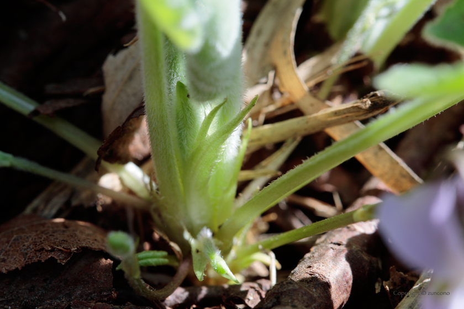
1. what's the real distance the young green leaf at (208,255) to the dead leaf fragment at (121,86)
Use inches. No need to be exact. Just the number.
1
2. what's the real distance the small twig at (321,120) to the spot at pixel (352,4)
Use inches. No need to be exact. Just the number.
1
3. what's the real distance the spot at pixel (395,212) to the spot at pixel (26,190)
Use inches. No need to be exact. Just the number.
2
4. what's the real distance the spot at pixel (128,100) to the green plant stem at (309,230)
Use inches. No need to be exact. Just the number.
1
